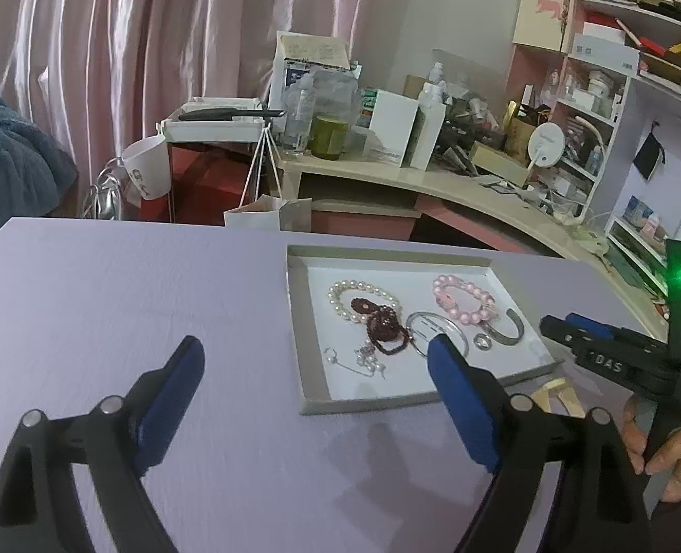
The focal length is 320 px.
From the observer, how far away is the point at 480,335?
0.33 m

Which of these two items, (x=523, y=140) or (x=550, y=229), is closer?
(x=550, y=229)

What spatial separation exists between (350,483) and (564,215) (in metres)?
1.02

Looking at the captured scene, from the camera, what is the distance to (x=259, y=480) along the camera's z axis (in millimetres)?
177

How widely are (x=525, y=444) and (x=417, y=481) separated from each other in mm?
176

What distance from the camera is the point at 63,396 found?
166mm

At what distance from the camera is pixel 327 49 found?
0.68 metres

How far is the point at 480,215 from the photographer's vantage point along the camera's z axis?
809 mm

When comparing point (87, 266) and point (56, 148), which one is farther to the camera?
point (56, 148)

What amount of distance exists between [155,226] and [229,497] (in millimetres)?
339

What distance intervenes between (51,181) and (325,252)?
3.076ft

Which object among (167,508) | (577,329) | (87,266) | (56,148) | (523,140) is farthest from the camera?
(523,140)

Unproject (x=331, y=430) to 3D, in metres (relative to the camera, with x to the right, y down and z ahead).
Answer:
(-0.005, 0.117, 0.220)

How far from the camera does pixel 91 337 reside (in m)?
0.22

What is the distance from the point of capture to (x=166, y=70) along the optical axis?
27.29 inches

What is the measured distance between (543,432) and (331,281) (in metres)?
0.30

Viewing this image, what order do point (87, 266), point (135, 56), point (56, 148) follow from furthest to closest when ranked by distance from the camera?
point (56, 148), point (135, 56), point (87, 266)

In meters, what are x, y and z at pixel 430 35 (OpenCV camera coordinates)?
(0.343, -0.850, 0.853)

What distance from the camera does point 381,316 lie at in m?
0.32

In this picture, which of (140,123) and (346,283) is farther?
(140,123)

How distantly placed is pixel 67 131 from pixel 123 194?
1.412 feet

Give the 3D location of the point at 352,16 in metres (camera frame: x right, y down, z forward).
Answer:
(0.053, -0.774, 0.711)

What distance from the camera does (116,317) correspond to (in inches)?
9.58
